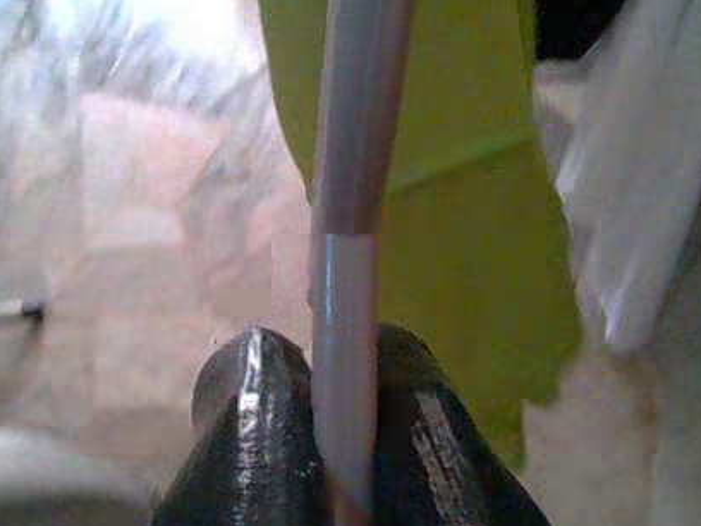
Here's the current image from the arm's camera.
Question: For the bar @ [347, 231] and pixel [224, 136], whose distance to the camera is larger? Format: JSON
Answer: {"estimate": "pixel [224, 136]"}

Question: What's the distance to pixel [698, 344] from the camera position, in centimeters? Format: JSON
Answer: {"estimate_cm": 89.3}

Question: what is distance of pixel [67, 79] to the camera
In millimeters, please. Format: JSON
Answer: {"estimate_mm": 1230}

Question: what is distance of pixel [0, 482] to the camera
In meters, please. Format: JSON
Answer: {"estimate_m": 0.305}

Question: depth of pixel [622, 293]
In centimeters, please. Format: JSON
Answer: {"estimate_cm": 81.0}

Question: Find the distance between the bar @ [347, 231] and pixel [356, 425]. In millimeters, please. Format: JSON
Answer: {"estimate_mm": 18}

